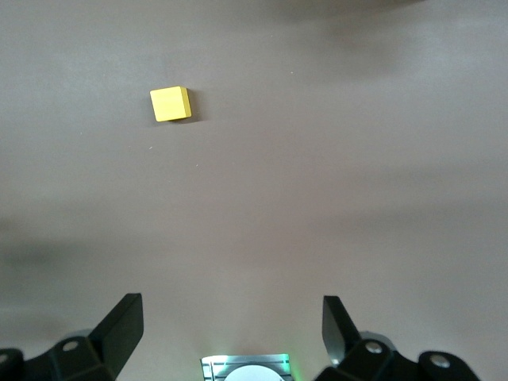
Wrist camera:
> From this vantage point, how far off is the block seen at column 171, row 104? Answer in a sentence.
The block seen at column 171, row 104 sits 49.7 cm from the camera.
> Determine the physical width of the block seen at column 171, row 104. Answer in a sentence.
To fit around the block seen at column 171, row 104, the fingers should spread 5.9 cm.
